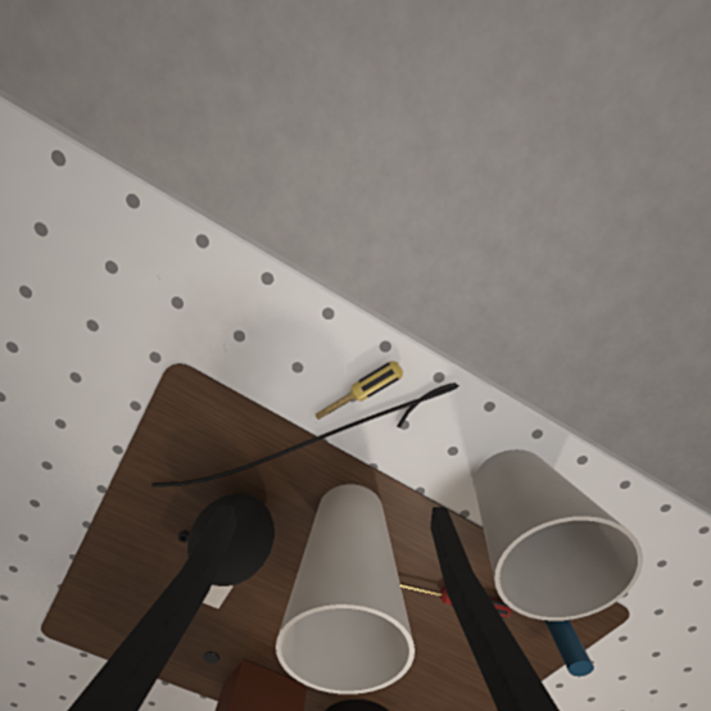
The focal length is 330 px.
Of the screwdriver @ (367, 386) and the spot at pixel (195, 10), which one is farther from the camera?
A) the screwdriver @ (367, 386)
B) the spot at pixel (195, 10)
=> B
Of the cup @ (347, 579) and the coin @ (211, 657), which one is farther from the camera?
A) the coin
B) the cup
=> A
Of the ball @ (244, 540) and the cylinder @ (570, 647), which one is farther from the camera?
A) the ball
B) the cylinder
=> B
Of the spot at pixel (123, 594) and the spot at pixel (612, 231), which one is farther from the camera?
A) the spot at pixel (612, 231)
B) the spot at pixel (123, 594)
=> A
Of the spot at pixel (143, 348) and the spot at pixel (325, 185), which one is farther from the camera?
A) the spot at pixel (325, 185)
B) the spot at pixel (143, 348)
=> A
